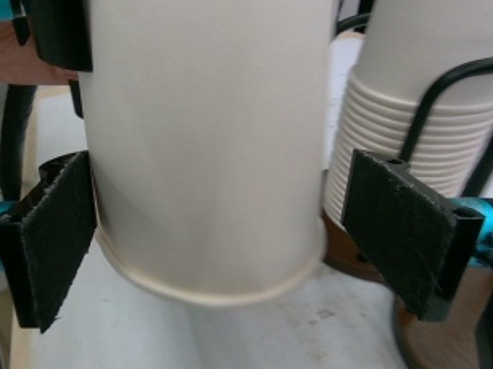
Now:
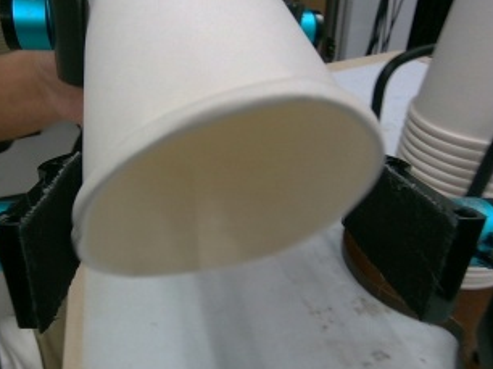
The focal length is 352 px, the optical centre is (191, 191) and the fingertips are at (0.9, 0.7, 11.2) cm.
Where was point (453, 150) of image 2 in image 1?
[387, 113]
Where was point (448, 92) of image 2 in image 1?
[382, 56]
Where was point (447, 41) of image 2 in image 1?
[380, 9]
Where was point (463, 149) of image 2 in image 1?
[395, 111]
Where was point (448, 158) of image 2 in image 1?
[383, 121]
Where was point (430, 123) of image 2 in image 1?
[368, 88]
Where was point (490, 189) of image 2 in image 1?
[418, 149]
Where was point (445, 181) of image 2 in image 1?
[381, 144]
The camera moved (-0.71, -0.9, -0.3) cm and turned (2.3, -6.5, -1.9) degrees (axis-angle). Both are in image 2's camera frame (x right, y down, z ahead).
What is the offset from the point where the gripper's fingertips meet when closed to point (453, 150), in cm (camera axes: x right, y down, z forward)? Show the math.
Same point in image 1: (387, 113)
Lens distortion: small
Without the rotation = (387, 113) rotated by (-2.3, 6.5, 1.9) degrees = (444, 130)
Parallax in y = 130 - 150 = -20 px
Pixels from centre = 130 - 191 = -61 px
Depth = (focal length * move down - pixels from centre * move ahead) / parallax = (352 * (-0.9) - (-61) * (-0.3)) / (-20) = (-316.8 - 18.3) / (-20) = -335.1 / (-20) = 16.8 cm
Right of the camera ≈ 12.7 cm
Down from the camera ≈ -2.0 cm
Offset = (right, down, depth) - fingertips = (12.7, -2.0, 16.8) - (0.9, 0.7, 11.2) = (11.8, -2.7, 5.6) cm
If I closed now, would that point be between the fingertips? no
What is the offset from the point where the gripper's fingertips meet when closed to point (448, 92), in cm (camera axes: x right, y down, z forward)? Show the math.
Same point in image 1: (382, 56)
Lens distortion: small
Without the rotation = (382, 56) rotated by (-2.3, 6.5, 1.9) degrees = (438, 70)
Parallax in y = 70 - 92 = -22 px
Pixels from centre = 70 - 191 = -121 px
Depth = (focal length * move down - pixels from centre * move ahead) / parallax = (352 * (-0.9) - (-121) * (-0.3)) / (-22) = (-316.8 - 36.3) / (-22) = -353.1 / (-22) = 16.1 cm
Right of the camera ≈ 12.0 cm
Down from the camera ≈ -4.5 cm
Offset = (right, down, depth) - fingertips = (12.0, -4.5, 16.1) - (0.9, 0.7, 11.2) = (11.1, -5.2, 4.9) cm
If I closed now, would that point be between the fingertips? no
